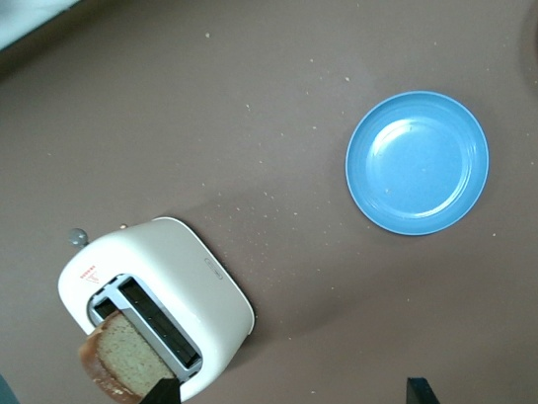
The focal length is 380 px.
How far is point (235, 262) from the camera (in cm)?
60.0
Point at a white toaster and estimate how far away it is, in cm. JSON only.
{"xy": [150, 271], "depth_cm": 44.3}
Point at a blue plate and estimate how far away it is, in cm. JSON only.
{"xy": [418, 153], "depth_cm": 54.4}
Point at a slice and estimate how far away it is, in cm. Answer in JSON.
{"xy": [116, 356], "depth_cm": 41.0}
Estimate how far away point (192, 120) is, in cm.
56.2
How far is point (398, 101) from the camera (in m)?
0.52
